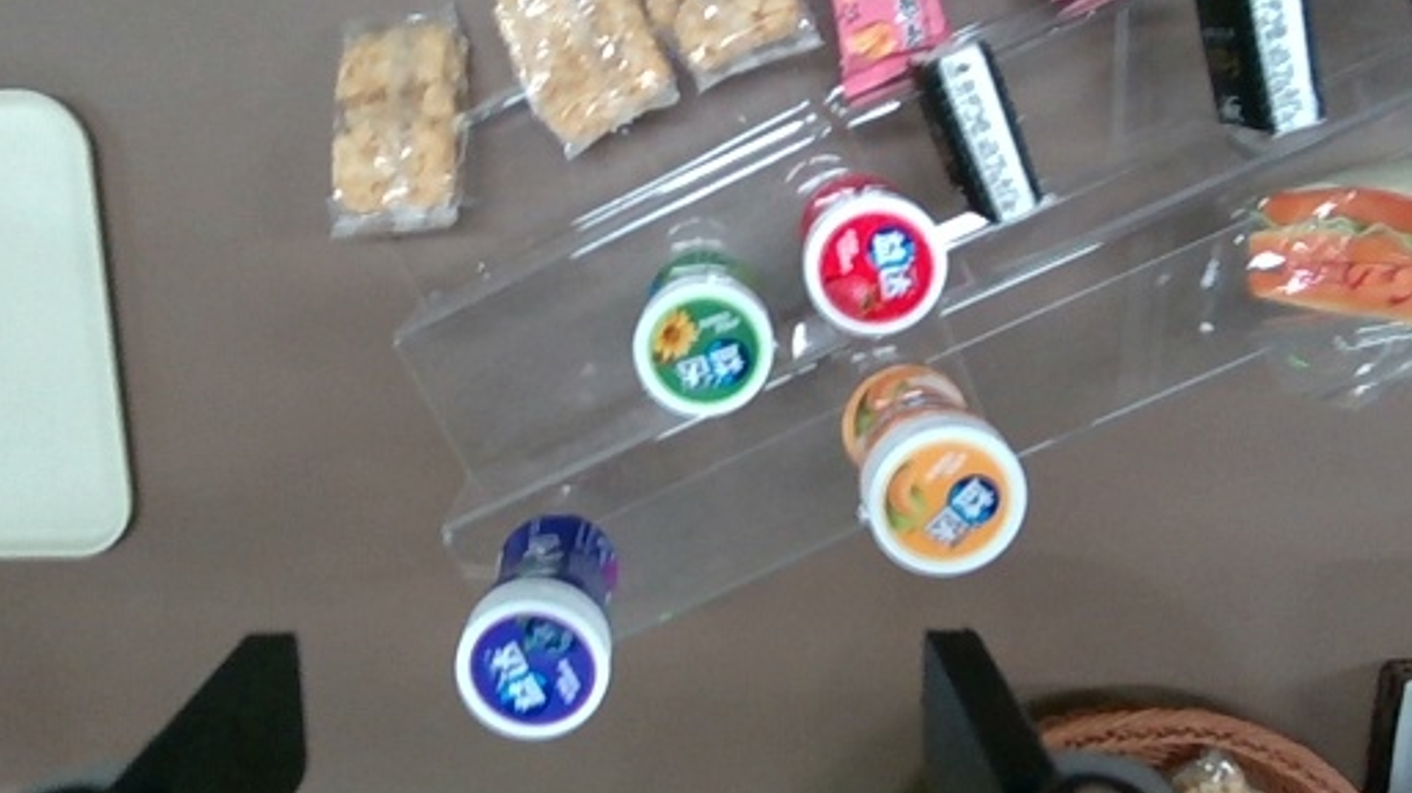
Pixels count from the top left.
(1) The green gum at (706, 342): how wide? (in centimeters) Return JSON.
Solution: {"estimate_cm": 5.5}
